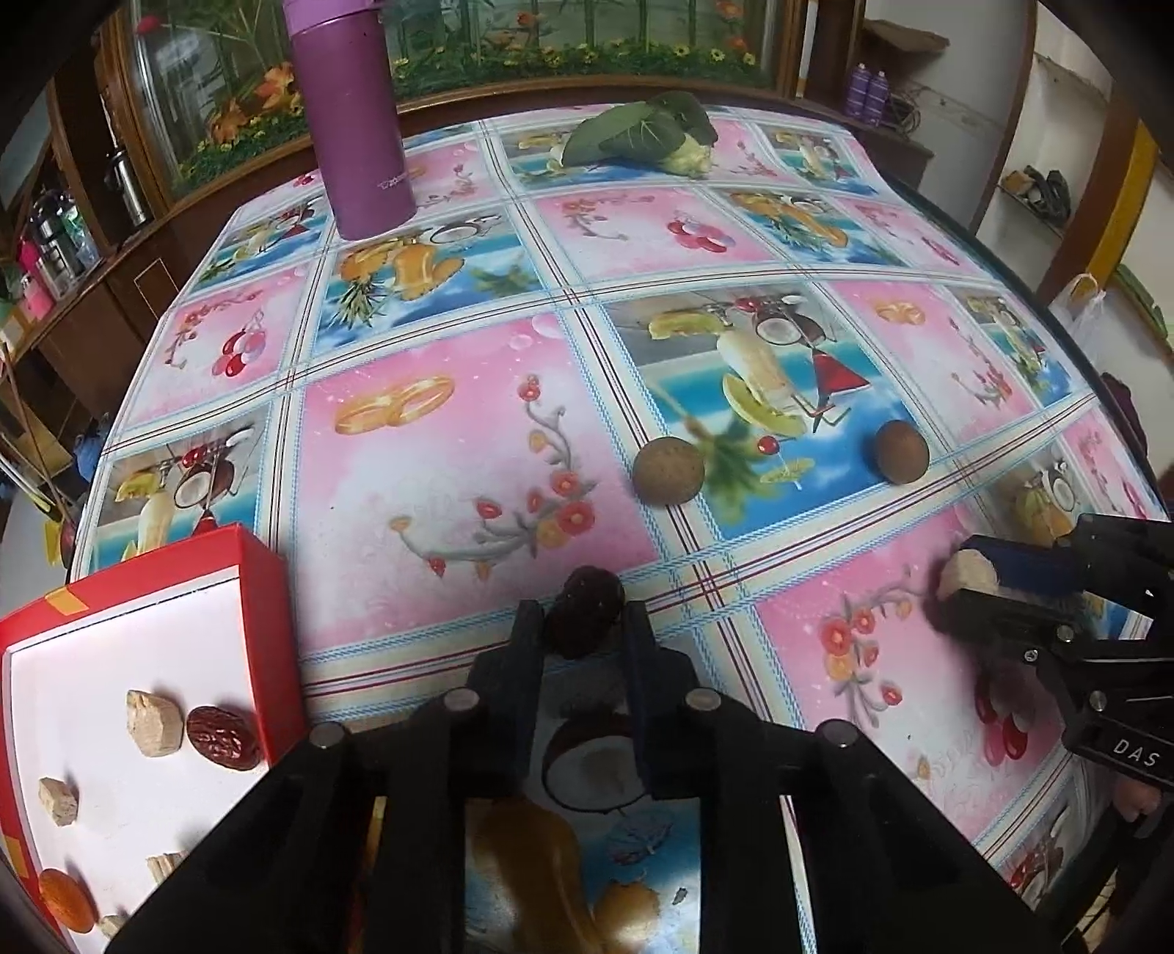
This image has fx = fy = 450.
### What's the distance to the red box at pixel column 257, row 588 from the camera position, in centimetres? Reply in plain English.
The distance between the lens and the red box at pixel column 257, row 588 is 10.7cm.

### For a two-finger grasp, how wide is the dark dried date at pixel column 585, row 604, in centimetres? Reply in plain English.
The real width of the dark dried date at pixel column 585, row 604 is roughly 1.7cm.

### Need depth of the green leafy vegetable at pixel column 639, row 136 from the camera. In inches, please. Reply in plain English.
The green leafy vegetable at pixel column 639, row 136 lies at roughly 11.2in from the camera.

